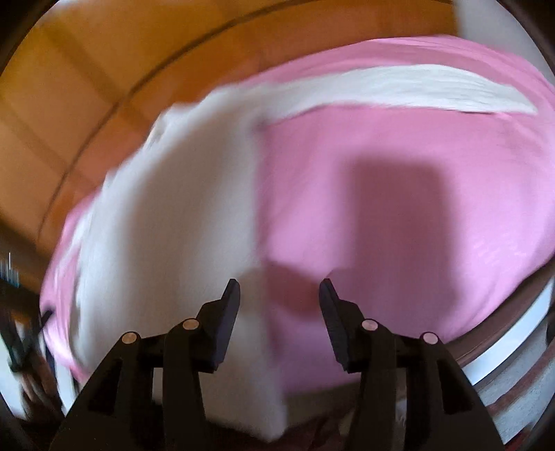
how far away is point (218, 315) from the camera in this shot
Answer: 0.090 m or so.
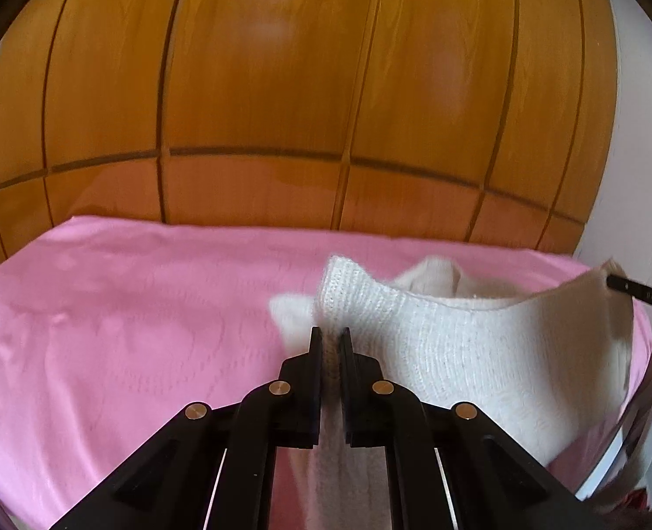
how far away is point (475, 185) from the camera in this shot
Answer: 0.599 m or so.
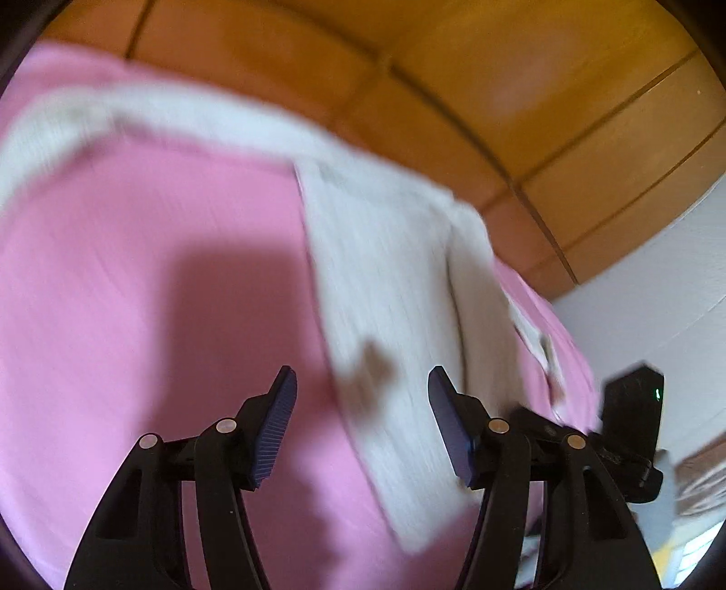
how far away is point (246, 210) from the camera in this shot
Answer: 0.189 m or so.
